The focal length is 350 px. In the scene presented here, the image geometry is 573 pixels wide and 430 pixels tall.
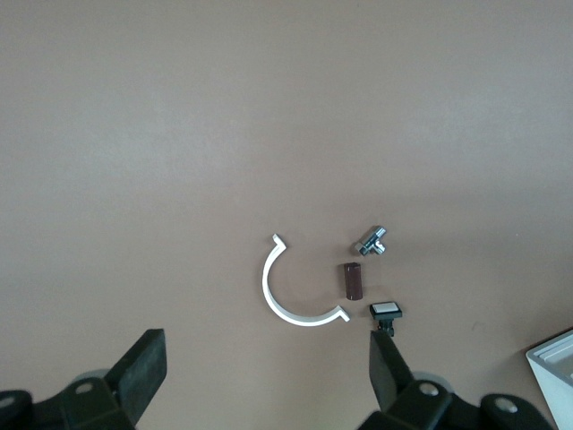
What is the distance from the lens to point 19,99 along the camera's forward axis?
22.11 inches

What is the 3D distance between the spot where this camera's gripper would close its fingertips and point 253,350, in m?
0.51

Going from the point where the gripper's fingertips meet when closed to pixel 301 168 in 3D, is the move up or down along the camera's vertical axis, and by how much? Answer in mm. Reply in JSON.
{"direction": "up", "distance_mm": 147}

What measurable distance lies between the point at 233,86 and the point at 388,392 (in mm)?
543

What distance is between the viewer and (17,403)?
9.7 cm

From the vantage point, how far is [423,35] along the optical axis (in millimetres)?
569

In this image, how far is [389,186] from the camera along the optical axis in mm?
602

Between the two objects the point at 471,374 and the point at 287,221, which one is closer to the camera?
the point at 287,221

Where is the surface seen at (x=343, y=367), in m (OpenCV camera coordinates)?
(0.101, 0.278, 0.647)

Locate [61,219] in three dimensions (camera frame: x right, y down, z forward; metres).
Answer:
(-0.392, 0.002, 0.592)

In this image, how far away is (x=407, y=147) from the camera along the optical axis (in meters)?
0.59

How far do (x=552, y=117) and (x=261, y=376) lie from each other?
69.2cm

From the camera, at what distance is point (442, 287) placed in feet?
2.07

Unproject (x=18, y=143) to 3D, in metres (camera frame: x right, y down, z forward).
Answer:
(-0.450, -0.125, 0.572)

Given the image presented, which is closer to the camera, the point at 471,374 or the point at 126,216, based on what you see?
the point at 126,216

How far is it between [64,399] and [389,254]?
0.57m

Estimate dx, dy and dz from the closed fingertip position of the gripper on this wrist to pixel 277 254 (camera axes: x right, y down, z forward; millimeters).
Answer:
(-9, 0, 434)

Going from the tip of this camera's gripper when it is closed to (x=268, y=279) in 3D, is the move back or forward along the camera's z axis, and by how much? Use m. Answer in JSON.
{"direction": "forward", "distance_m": 0.453}

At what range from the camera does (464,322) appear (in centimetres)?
64.2

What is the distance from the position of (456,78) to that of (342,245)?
1.122 ft

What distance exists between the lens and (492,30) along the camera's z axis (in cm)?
57.1

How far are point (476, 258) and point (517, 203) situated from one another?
119 mm

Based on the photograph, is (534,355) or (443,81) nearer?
(443,81)

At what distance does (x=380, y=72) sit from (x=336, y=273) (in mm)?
352

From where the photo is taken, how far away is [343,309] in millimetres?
627
